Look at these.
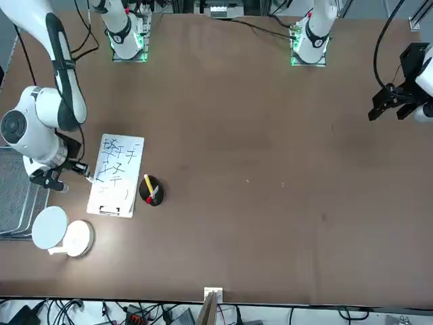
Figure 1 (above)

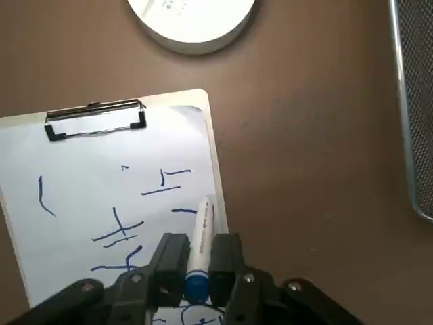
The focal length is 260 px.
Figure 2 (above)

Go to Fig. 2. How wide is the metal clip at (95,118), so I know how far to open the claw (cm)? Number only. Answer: 3.1
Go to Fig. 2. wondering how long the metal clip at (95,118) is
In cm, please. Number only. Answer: 9.6
